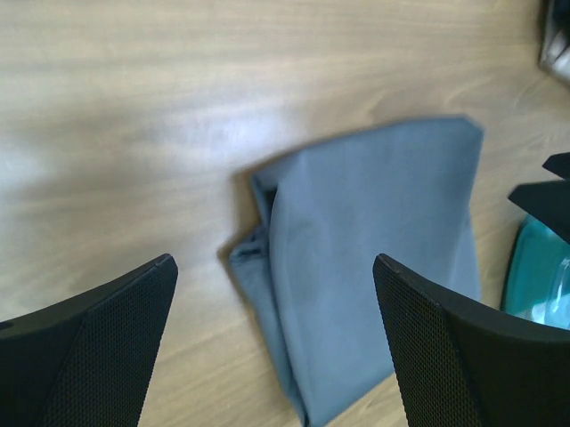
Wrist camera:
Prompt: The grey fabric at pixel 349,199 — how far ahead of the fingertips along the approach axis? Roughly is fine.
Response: 0.10 m

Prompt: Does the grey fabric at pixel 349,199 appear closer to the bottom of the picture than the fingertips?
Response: No

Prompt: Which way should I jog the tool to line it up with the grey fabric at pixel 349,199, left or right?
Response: Right

